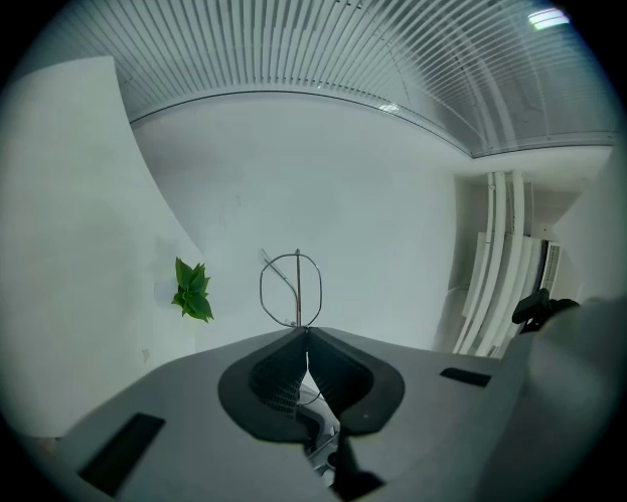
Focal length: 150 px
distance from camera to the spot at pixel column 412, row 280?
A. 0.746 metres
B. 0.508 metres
A

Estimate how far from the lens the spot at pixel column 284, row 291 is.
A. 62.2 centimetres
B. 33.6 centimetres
A

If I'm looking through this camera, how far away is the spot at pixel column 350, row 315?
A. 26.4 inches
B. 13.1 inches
A

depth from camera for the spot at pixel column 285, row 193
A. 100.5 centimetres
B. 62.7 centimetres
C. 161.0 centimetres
B

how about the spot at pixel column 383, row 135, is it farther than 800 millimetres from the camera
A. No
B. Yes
A

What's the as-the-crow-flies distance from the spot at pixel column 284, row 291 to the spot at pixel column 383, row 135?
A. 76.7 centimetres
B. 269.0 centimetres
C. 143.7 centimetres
A

